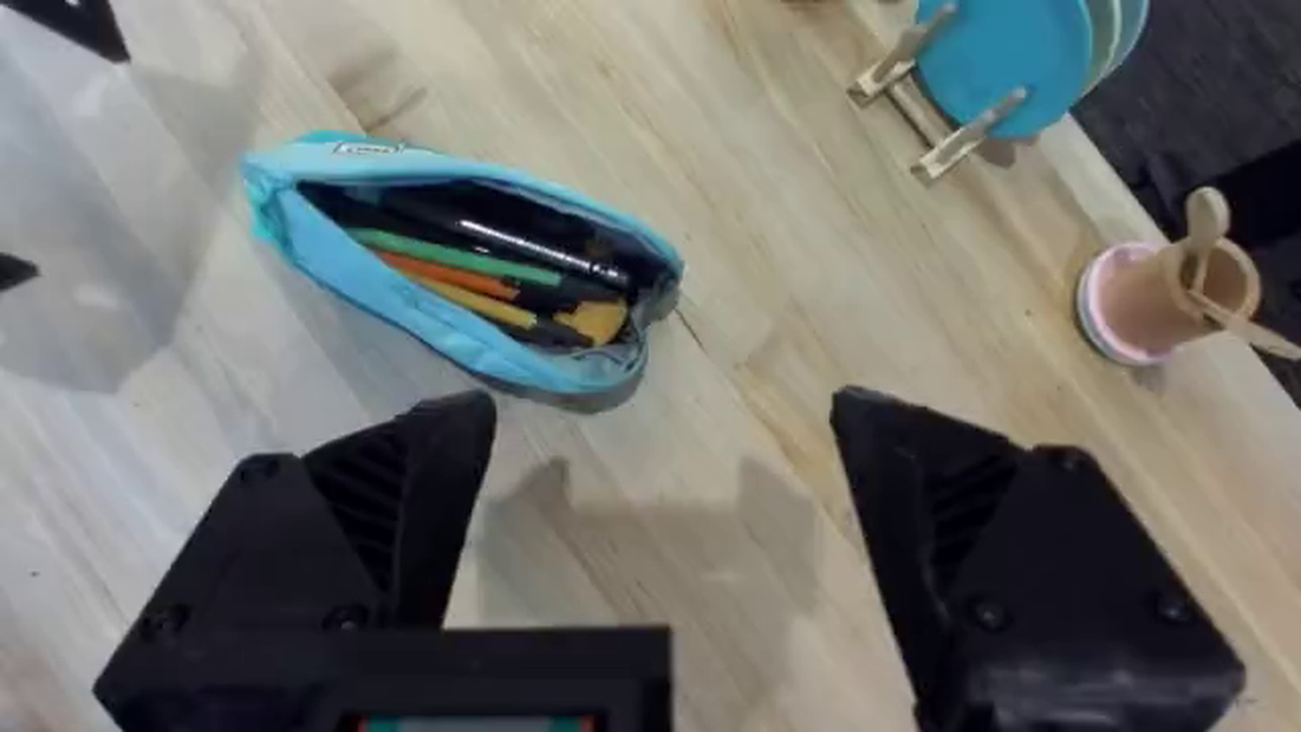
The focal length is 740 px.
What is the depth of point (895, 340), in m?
0.475
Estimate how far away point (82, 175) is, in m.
0.423
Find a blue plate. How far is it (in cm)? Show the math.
Location: (1013, 43)
Edge pixels: (919, 69), (1088, 69)
Size in the image = 1088 - 919 = 169 px
Actual size ≈ 10.3 cm
Depth = focal length * actual size / size in the image = 740 * 10.3 / 169 = 45.1 cm
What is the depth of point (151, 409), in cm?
40.8
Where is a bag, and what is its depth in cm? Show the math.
Location: (336, 159)
Edge pixels: (246, 188), (647, 322)
Size in the image = sqrt((647 - 246)^2 + (322 - 188)^2) = 423 px
Actual size ≈ 21.2 cm
Depth = focal length * actual size / size in the image = 740 * 21.2 / 423 = 37.1 cm
